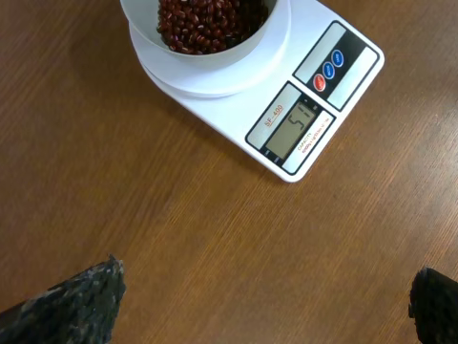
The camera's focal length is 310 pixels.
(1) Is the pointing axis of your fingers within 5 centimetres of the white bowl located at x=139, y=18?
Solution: no
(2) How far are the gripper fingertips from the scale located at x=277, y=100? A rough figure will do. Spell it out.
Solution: twenty-one centimetres
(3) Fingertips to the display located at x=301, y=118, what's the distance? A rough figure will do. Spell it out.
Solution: twenty-one centimetres
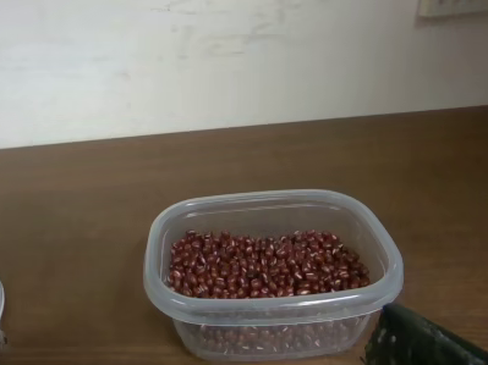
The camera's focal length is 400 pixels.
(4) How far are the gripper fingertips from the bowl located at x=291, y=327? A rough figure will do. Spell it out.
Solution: sixteen centimetres
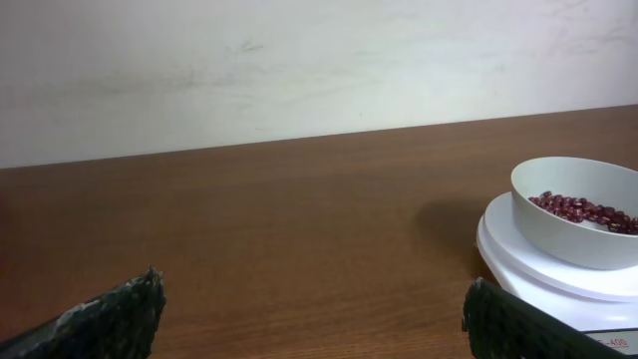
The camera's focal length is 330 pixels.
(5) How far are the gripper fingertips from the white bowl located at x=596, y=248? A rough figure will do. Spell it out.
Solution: twenty-five centimetres
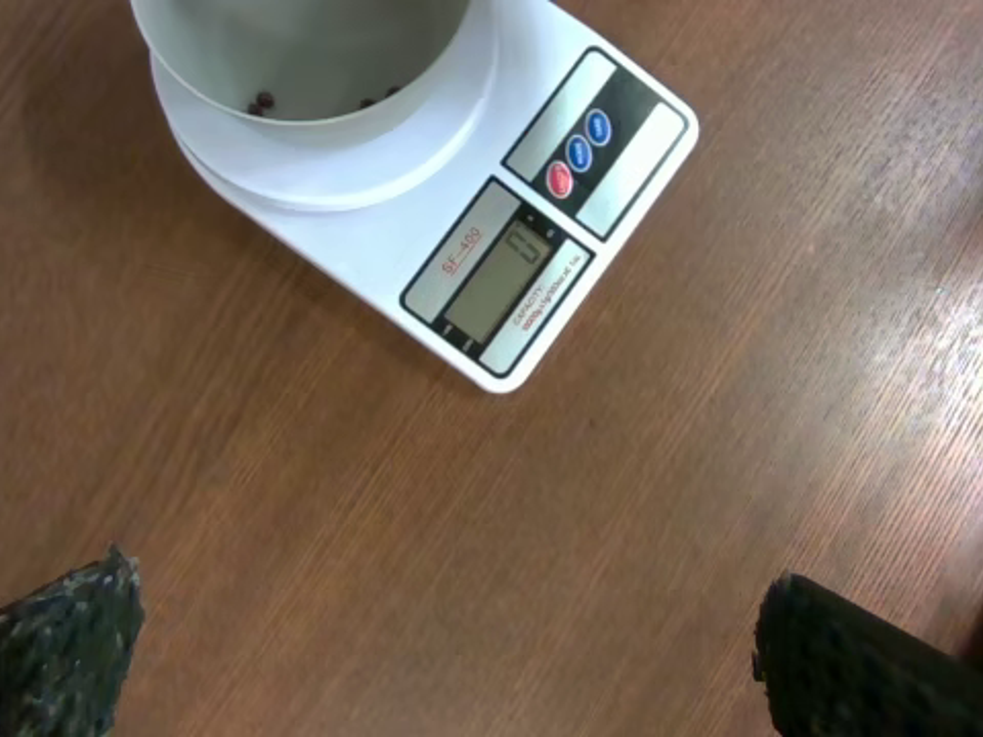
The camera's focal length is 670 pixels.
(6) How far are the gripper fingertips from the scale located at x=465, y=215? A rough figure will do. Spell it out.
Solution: twenty-one centimetres
